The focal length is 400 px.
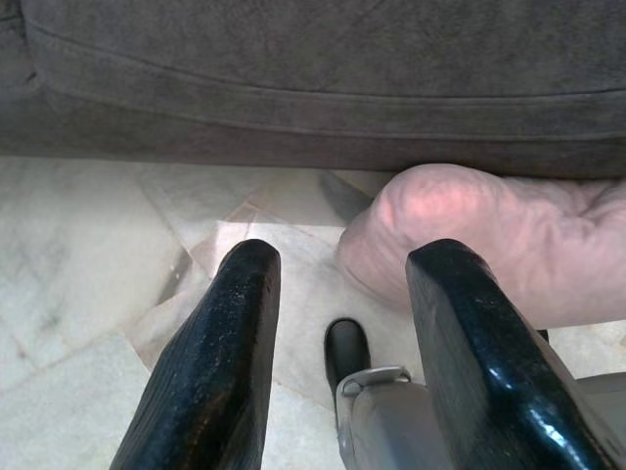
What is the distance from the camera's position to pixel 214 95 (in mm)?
282

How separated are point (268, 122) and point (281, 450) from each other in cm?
54.4

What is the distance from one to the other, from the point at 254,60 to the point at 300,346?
493 mm

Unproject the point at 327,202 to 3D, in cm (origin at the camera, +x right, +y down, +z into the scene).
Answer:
(2.2, -5.3, 67.8)

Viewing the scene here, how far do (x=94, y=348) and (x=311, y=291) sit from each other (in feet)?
1.224

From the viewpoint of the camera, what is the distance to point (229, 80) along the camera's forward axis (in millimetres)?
272

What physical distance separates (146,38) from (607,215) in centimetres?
39.2

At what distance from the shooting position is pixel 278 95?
0.913 ft

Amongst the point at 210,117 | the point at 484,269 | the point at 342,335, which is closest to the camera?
the point at 484,269

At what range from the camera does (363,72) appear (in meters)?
0.261

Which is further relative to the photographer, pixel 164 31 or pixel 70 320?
pixel 70 320

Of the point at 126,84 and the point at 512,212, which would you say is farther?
the point at 512,212

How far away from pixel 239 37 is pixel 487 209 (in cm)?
22.8

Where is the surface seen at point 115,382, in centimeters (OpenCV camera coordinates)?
(-32.6, 24.5, 65.3)

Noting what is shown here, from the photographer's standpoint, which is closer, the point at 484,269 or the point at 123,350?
the point at 484,269

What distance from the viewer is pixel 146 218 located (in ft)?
2.237

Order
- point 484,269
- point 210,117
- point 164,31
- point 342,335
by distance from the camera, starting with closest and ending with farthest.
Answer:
1. point 484,269
2. point 164,31
3. point 210,117
4. point 342,335

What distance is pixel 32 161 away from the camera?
69.9cm

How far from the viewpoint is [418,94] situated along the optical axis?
26.8cm

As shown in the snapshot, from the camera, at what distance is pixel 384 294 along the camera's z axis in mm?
455

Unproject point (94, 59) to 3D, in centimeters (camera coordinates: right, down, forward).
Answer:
(-14.9, -11.8, 27.0)

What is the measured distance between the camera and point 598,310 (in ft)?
1.267

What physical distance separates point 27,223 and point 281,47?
2.130 feet
